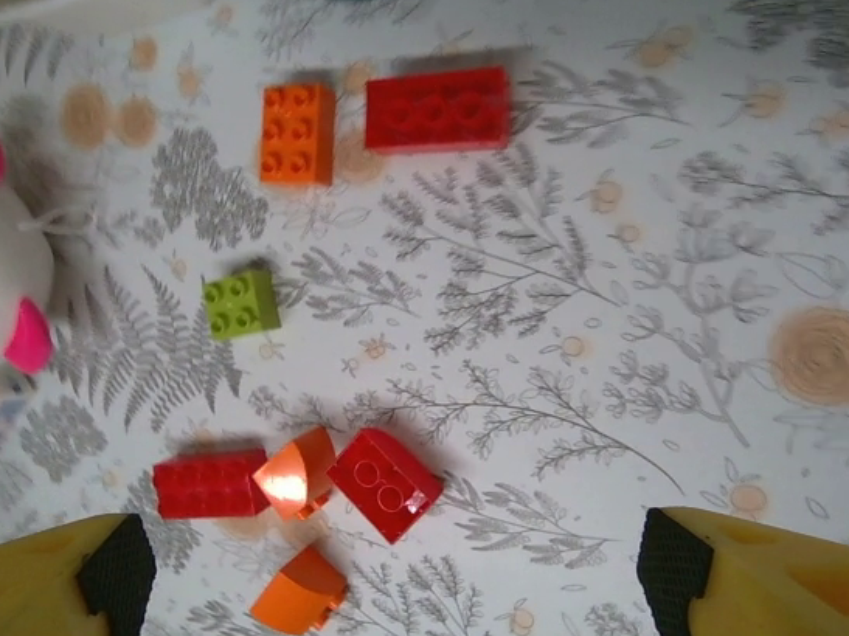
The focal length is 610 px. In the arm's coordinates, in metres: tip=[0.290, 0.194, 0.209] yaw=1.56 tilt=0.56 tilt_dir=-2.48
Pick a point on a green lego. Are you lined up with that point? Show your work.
Green lego: at (241, 307)
Going straight down, the gripper lands at: (547, 379)
Gap right in the image: about -0.150 m
Gap up in the image: about 0.034 m
Image right, in the arm's axes = (cos(yaw), sin(yaw)) = (cos(1.56), sin(1.56)) = (0.011, 1.000)
Image up, in the arm's axes = (-sin(yaw), cos(yaw)) = (-1.000, 0.011)
Move = gap right * image right + gap up * image up = -0.150 * (0.011, 1.000) + 0.034 * (-1.000, 0.011) = (-0.036, -0.150) m
Target = tip + move = (0.290, 0.194) + (-0.036, -0.150) = (0.254, 0.044) m
Distance to move = sqrt((-0.036)^2 + (-0.150)^2) = 0.154 m
Lined up (within 0.02 m)? 0.154 >= 0.02, so no
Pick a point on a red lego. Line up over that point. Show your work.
Red lego: at (376, 470)
Going straight down, the gripper lands at: (547, 379)
Gap right in the image: about -0.078 m
Gap up in the image: about -0.043 m
Image right, in the arm's axes = (cos(yaw), sin(yaw)) = (cos(1.56), sin(1.56)) = (0.011, 1.000)
Image up, in the arm's axes = (-sin(yaw), cos(yaw)) = (-1.000, 0.011)
Move = gap right * image right + gap up * image up = -0.078 * (0.011, 1.000) + (-0.043) * (-1.000, 0.011) = (0.042, -0.078) m
Target = tip + move = (0.290, 0.194) + (0.042, -0.078) = (0.332, 0.116) m
Distance to move = sqrt(0.042^2 + (-0.078)^2) = 0.089 m
Lined up before moving (within 0.02 m)? 0.089 >= 0.02, so no
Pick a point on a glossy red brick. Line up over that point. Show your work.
Glossy red brick: at (207, 486)
Going straight down, the gripper lands at: (547, 379)
Gap right in the image: about -0.177 m
Gap up in the image: about -0.061 m
Image right, in the arm's axes = (cos(yaw), sin(yaw)) = (cos(1.56), sin(1.56)) = (0.011, 1.000)
Image up, in the arm's axes = (-sin(yaw), cos(yaw)) = (-1.000, 0.011)
Move = gap right * image right + gap up * image up = -0.177 * (0.011, 1.000) + (-0.061) * (-1.000, 0.011) = (0.059, -0.178) m
Target = tip + move = (0.290, 0.194) + (0.059, -0.178) = (0.349, 0.016) m
Distance to move = sqrt(0.059^2 + (-0.178)^2) = 0.188 m
Lined up before moving (within 0.02 m)? 0.188 >= 0.02, so no
